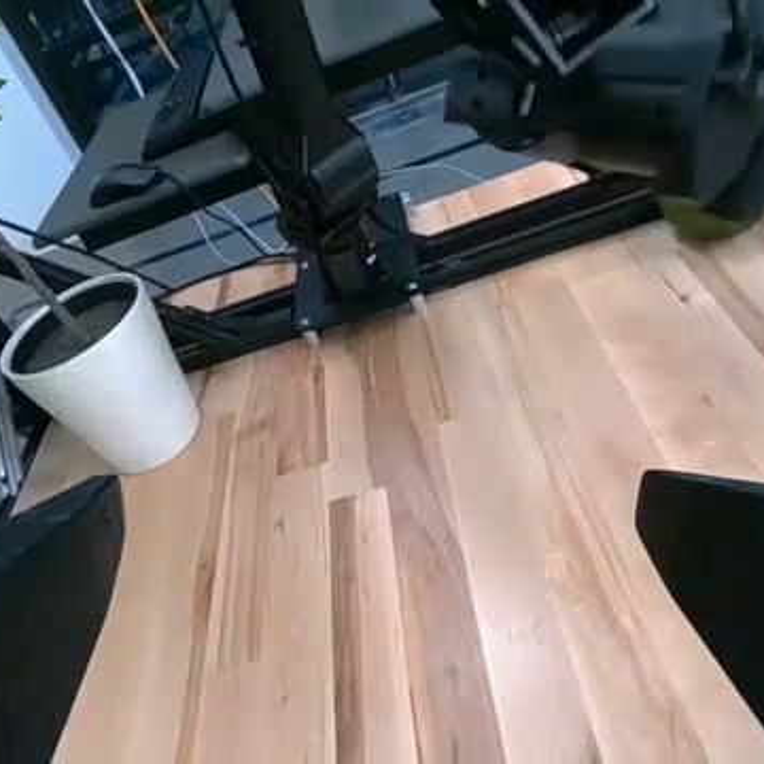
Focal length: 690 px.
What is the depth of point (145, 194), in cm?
97.6
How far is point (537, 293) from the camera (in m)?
0.593
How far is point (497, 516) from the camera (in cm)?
43.9
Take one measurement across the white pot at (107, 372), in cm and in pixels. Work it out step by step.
Physical size: about 13.7 cm
Edges: (74, 329), (153, 467)
Size in the image = sqrt((153 - 74)^2 + (467 - 329)^2) = 159 px
